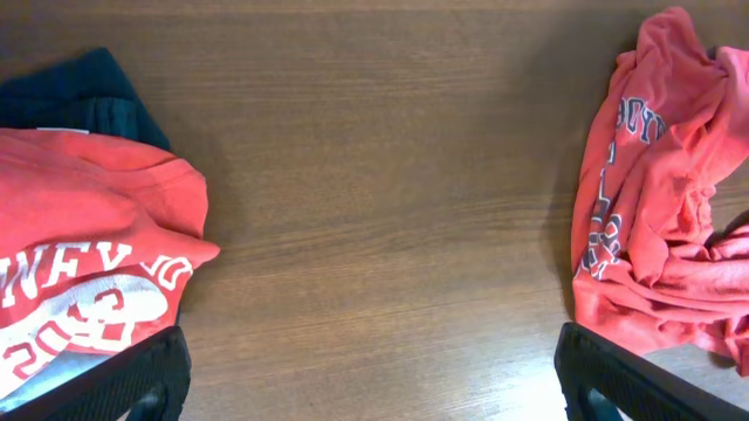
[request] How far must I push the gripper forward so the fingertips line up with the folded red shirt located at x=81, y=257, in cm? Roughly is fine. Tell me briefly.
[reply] Something like 15 centimetres.
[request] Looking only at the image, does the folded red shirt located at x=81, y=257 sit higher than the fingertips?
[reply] Yes.
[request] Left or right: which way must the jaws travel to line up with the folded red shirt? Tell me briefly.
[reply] Left, I think.
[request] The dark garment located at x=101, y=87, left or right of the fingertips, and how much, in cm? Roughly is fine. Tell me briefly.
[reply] Something like 26 centimetres to the left.
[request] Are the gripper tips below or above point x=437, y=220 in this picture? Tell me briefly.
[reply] In the picture, the gripper tips are below point x=437, y=220.
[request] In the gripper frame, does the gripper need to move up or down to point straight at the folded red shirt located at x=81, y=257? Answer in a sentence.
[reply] You'd move down.
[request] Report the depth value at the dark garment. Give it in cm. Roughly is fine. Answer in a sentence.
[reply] I'd estimate 35 centimetres.
